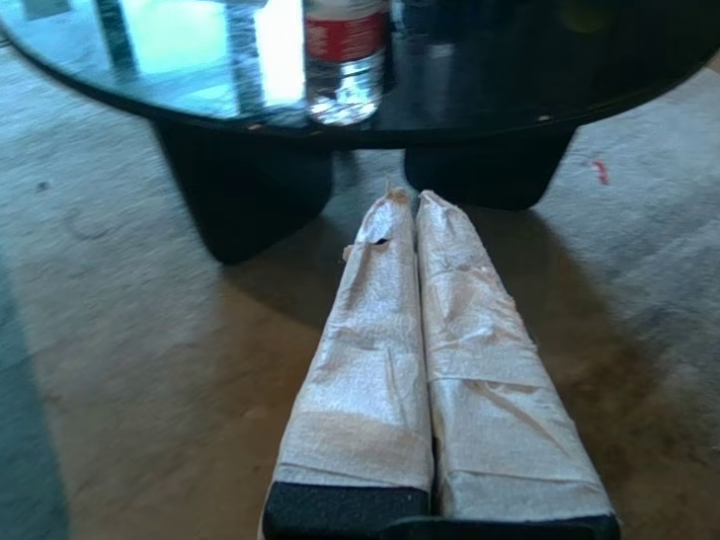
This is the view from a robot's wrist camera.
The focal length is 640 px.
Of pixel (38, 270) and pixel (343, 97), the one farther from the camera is pixel (38, 270).
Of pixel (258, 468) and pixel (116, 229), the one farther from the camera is pixel (116, 229).
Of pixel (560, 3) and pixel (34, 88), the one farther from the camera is pixel (34, 88).
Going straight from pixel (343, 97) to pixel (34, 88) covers 1.159 meters.
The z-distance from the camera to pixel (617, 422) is 0.849 meters.
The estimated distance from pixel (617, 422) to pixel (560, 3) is 0.531 meters.
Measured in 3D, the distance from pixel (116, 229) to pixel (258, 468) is 0.513 meters.
